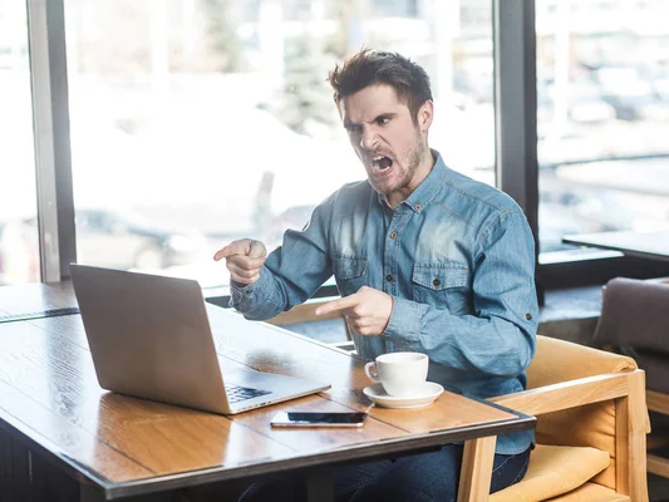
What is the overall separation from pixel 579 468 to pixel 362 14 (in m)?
1.97

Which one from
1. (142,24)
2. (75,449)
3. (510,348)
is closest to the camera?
(75,449)

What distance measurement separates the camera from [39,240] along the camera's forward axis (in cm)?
363

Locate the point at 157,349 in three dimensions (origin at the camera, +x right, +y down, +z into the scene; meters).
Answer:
(-0.29, 0.16, 1.98)

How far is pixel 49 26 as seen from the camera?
3.53 meters

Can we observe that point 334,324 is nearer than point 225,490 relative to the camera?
No

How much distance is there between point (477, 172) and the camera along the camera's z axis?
13.8ft

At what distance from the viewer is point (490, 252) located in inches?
92.8

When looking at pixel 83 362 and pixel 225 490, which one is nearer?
pixel 83 362

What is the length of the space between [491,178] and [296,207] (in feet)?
2.40

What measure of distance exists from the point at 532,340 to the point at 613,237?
155 cm

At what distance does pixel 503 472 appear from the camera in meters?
2.31

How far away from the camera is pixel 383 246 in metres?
2.53

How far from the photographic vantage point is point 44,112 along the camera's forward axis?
3.55 m

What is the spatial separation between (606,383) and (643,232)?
5.29ft

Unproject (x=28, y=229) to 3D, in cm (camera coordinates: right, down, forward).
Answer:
(-91, -7, 363)

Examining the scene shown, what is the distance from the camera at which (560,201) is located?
427cm

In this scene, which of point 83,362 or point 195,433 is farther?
point 83,362

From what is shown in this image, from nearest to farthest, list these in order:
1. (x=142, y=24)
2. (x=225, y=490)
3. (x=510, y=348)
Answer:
(x=510, y=348) → (x=225, y=490) → (x=142, y=24)

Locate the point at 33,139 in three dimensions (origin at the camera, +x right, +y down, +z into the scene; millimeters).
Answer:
(-880, -324, 3576)

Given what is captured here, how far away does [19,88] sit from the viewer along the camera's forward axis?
11.6 feet

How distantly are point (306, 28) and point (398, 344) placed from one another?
72.0 inches

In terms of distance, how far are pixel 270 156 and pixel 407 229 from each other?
1.42 metres
